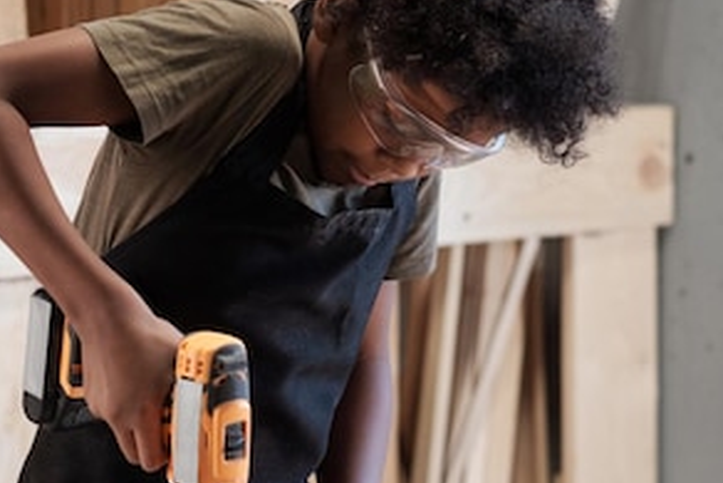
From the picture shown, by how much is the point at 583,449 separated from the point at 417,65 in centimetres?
201

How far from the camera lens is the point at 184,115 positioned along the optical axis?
217 centimetres

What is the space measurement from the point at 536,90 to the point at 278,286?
1.33ft

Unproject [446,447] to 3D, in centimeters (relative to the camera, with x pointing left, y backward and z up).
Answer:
(-15, -385, -36)

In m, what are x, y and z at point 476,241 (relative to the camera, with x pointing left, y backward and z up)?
(-0.20, -3.77, 0.00)

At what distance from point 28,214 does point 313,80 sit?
360 mm

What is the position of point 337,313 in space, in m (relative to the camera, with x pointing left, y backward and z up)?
(0.03, -2.39, -0.08)

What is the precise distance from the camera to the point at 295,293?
2337 mm

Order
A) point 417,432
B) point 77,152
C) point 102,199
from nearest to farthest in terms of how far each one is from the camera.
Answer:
1. point 102,199
2. point 77,152
3. point 417,432

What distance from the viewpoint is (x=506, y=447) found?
4.02 m

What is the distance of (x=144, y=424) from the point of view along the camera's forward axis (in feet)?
6.59

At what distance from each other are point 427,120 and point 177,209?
12.1 inches

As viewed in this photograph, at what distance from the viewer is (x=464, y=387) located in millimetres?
3894

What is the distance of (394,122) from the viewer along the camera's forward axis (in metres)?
2.13

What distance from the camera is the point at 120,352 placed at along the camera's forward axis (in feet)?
6.59

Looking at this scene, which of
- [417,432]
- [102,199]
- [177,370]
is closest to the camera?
[177,370]

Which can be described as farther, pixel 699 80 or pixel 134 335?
pixel 699 80

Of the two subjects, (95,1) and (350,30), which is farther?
(95,1)

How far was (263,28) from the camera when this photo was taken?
87.5 inches

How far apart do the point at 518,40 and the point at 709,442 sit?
6.83 feet

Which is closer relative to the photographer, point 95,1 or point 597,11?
point 597,11

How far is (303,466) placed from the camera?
7.98 ft

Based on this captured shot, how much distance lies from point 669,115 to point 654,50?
14 cm
